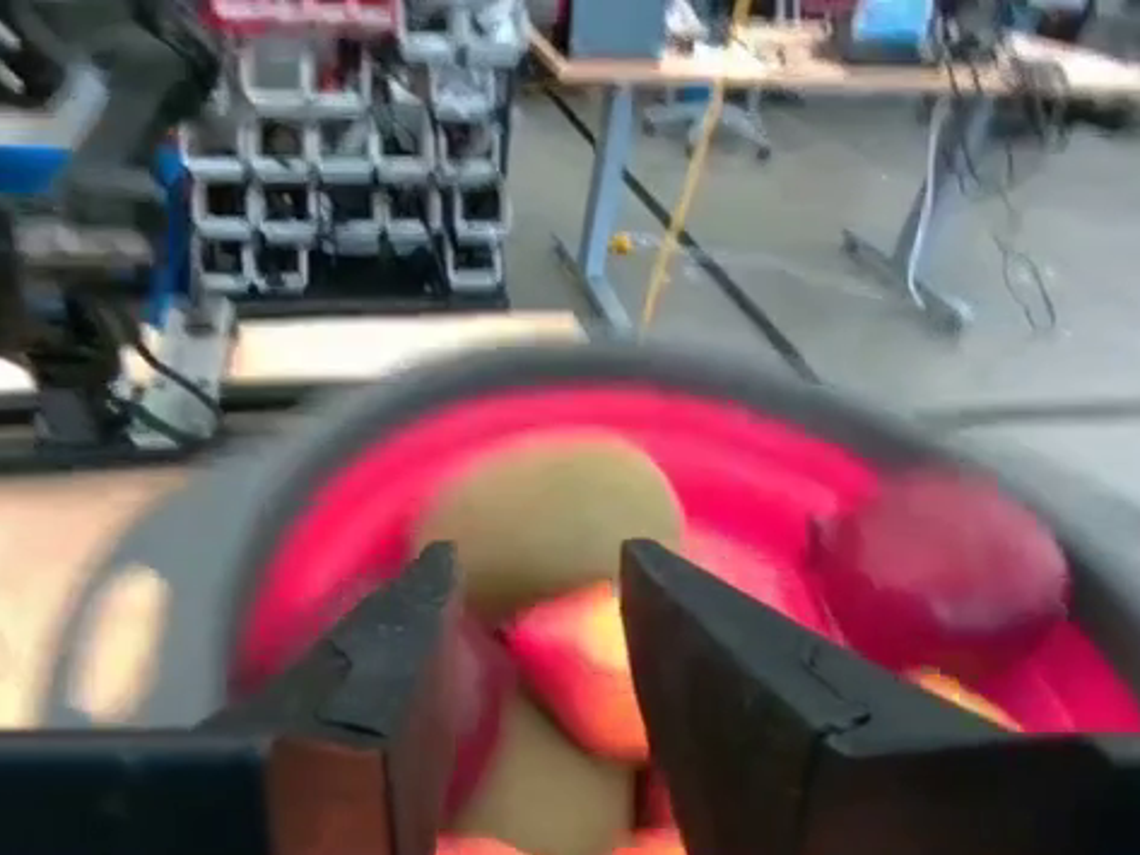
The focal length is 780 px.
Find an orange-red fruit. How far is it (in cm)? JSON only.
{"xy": [567, 646], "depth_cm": 14.8}
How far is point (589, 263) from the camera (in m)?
2.676
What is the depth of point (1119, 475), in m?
2.011
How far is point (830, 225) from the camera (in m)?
3.332
